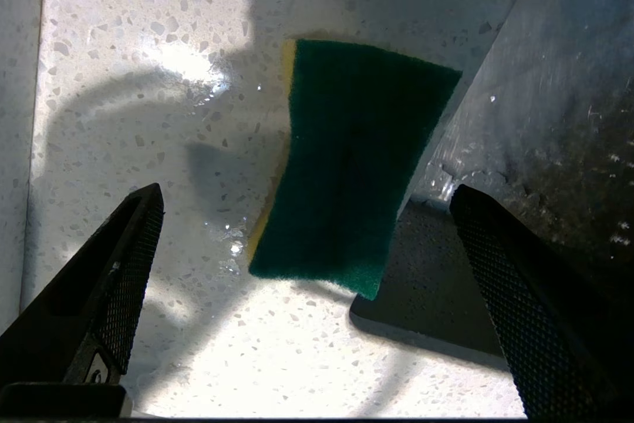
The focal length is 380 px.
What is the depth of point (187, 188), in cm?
16.3
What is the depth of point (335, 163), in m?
0.145
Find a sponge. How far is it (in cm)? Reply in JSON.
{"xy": [368, 93], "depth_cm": 13.3}
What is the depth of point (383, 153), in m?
0.141
